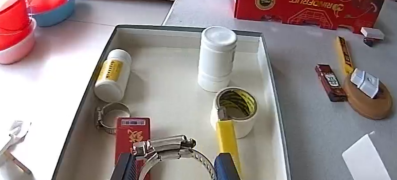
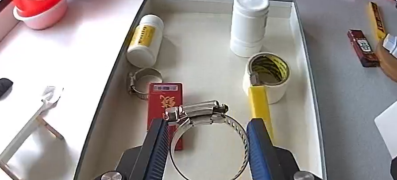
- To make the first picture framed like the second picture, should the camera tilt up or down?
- down
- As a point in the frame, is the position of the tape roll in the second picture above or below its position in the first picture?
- above
